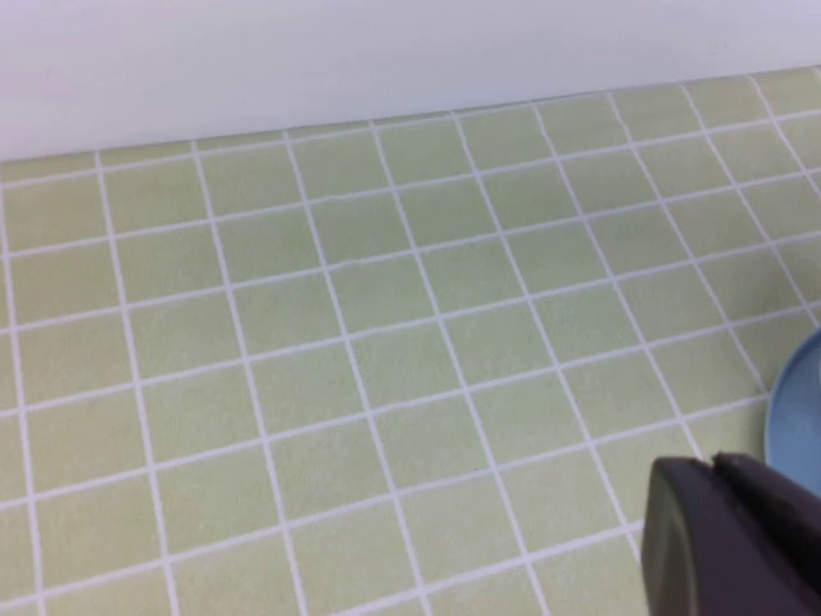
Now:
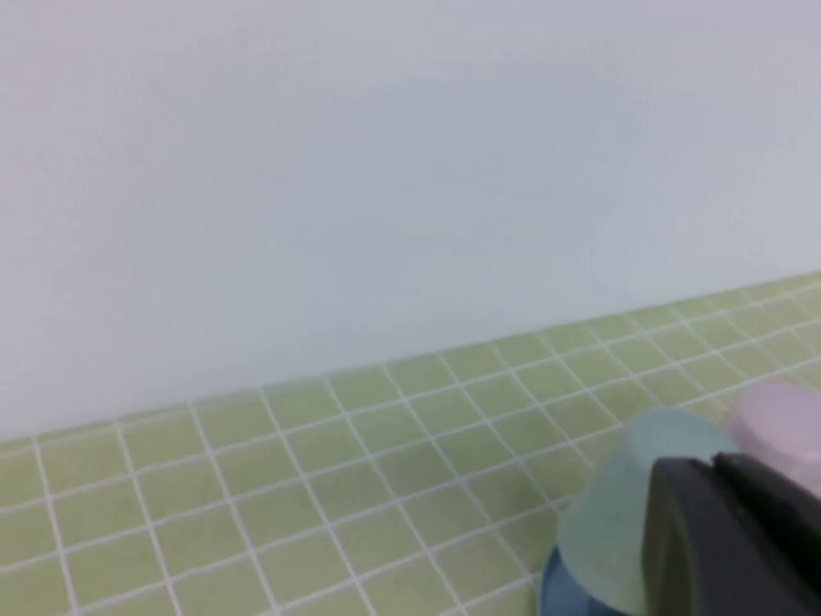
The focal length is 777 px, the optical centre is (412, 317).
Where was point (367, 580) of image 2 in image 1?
[570, 370]
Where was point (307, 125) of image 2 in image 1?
out of view
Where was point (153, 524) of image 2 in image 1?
[332, 269]
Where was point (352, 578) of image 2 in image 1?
[553, 365]
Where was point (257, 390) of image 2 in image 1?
[450, 118]
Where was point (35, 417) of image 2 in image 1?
[201, 127]
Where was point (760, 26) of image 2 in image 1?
out of view
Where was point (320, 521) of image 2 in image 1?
[518, 292]
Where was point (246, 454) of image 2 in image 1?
[436, 199]
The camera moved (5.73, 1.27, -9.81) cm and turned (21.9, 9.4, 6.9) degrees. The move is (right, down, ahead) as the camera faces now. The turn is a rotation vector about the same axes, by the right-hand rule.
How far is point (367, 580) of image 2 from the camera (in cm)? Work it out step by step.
Match in image 1: (570, 370)
Lens distortion: small
Corrected for the turn = (570, 370) rotated by (-21.9, -9.4, -6.9) degrees = (473, 674)
Disparity in x = 473 - 367 = 106 px
Pixels from centre = 473 - 412 = 61 px
Depth = (focal length · move right - pixels from centre · move ahead) / disparity = (777 · 5.73 - 61 · (-9.81)) / 106 = (4452.21 - (-598.41)) / 106 = 5050.62 / 106 = 47.6 cm
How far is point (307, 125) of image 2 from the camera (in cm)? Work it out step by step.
Match in image 1: out of view, so can't triangulate
Depth by eye ≈ 47.7 cm
